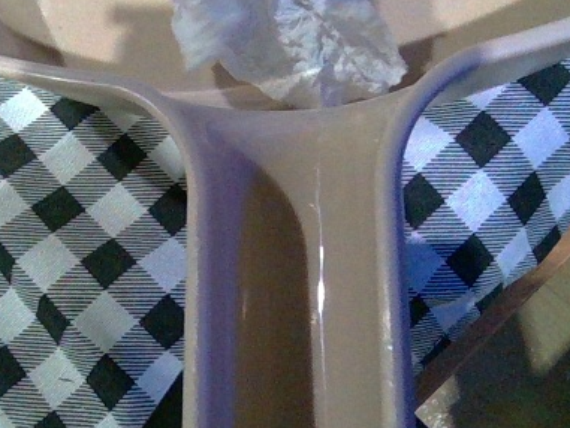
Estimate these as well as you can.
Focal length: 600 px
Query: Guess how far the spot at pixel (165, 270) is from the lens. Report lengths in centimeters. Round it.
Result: 14 centimeters
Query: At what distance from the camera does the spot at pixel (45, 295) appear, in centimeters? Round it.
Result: 14 centimeters
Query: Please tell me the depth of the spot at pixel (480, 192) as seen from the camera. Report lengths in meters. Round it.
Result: 0.15 meters
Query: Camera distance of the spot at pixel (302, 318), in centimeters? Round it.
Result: 9 centimeters
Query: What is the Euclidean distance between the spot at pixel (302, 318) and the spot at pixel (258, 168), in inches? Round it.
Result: 1 inch
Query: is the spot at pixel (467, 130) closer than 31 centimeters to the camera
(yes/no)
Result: Yes
